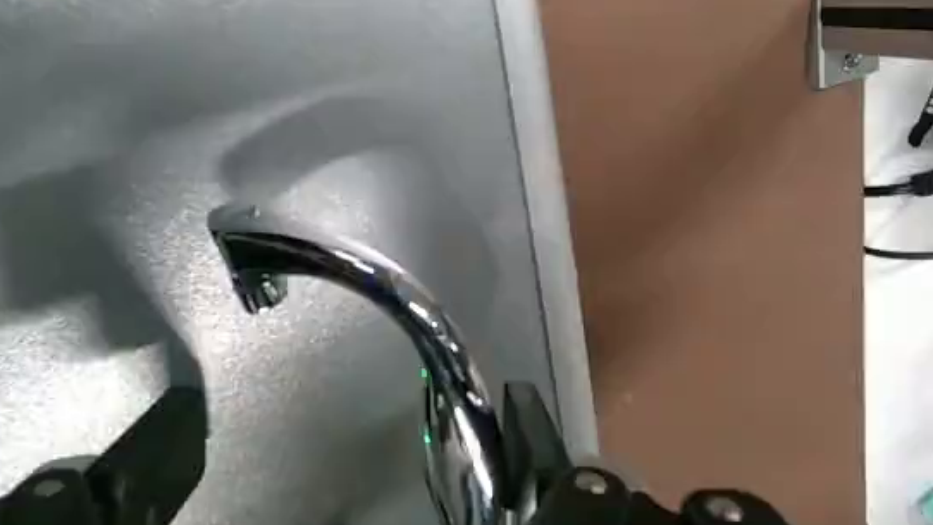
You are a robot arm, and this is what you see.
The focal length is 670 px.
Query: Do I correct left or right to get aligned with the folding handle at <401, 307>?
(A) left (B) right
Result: (B) right
